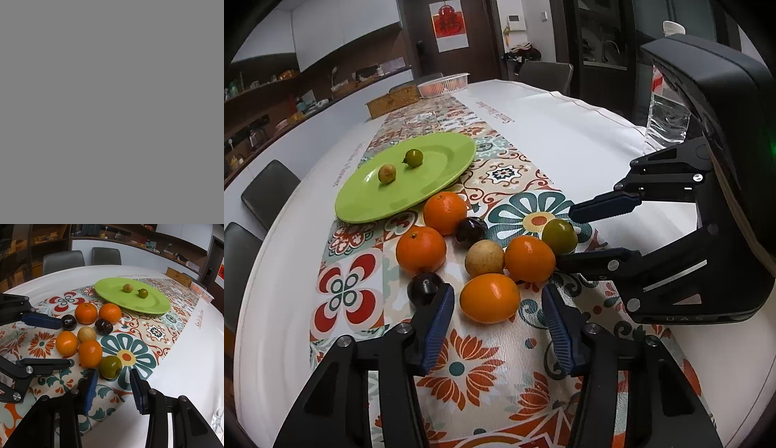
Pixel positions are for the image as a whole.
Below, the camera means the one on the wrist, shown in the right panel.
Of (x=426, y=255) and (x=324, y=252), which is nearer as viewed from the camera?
(x=426, y=255)

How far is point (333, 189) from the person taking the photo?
1.041 feet

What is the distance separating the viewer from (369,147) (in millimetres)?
439

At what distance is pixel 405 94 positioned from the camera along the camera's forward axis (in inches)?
30.23

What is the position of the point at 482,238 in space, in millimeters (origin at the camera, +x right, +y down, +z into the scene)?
(-12, 3, 165)

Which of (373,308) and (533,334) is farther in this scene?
(373,308)

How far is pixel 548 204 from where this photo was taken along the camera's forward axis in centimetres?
19.9

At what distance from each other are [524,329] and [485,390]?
0.152 feet

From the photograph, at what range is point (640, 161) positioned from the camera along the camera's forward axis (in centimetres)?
12.6

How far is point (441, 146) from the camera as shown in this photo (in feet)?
1.005

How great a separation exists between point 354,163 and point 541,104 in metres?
0.479

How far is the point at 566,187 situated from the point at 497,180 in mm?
77

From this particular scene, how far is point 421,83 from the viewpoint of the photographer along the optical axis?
0.976 metres

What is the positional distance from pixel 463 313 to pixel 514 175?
166 mm

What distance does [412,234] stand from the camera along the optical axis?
0.149 metres

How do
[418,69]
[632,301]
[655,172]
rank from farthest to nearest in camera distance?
[418,69] > [655,172] > [632,301]

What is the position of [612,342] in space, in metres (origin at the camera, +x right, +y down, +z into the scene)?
(0.044, 0.042, 0.065)
